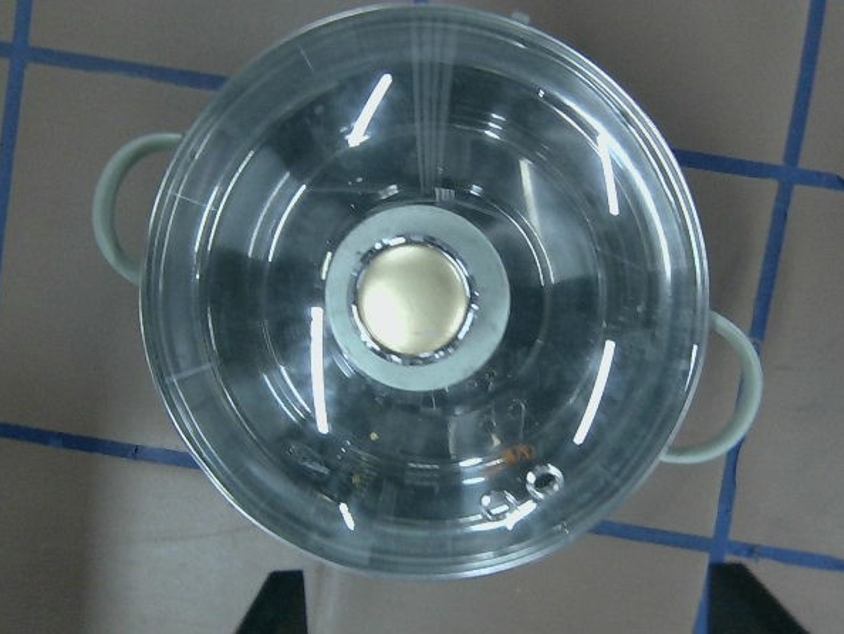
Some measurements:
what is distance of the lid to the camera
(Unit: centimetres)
It's roughly 22.2 centimeters from the lens.
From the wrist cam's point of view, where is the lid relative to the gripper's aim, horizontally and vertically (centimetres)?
You'd go 2.2 centimeters to the left and 6.7 centimeters up.
